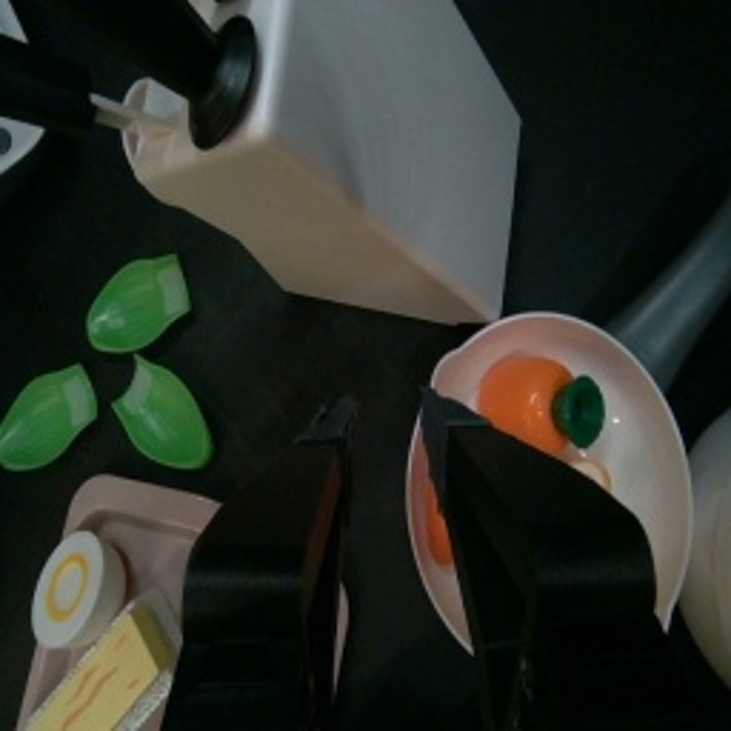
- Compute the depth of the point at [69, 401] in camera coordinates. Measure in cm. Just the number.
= 30.2
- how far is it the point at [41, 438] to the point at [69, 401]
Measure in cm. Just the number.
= 2.8
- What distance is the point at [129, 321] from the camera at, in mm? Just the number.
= 298
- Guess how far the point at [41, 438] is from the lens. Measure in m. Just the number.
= 0.303
